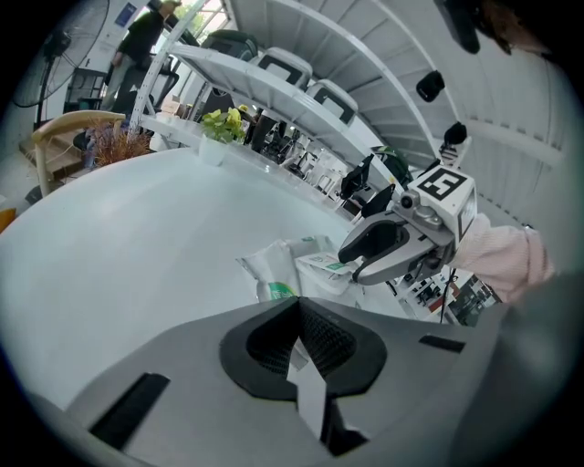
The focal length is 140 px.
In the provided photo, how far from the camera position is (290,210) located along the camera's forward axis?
1.246 ft

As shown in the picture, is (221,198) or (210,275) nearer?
(210,275)

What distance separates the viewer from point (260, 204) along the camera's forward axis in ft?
0.983

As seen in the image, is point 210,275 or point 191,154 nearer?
point 210,275

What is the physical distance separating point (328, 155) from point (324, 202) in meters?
4.074

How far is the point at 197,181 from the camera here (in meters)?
0.221

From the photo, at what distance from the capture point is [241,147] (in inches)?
32.82

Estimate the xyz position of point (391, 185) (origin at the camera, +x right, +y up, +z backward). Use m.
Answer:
(0.585, 0.278, -0.705)

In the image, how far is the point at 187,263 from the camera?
4.27 inches

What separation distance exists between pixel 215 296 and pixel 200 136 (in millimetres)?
738

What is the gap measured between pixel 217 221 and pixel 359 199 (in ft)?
6.721

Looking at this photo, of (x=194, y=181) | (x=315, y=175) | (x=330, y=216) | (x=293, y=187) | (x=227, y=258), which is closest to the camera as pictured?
(x=227, y=258)

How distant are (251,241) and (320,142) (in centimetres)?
116.8

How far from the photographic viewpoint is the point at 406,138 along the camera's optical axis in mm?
763

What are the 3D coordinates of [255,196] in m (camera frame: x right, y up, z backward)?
(-0.093, 0.085, -0.320)

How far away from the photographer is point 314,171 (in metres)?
4.272

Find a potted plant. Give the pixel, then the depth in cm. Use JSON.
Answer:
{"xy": [224, 123], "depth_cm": 26.2}

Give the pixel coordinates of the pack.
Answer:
(282, 264)

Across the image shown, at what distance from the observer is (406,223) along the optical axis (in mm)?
160
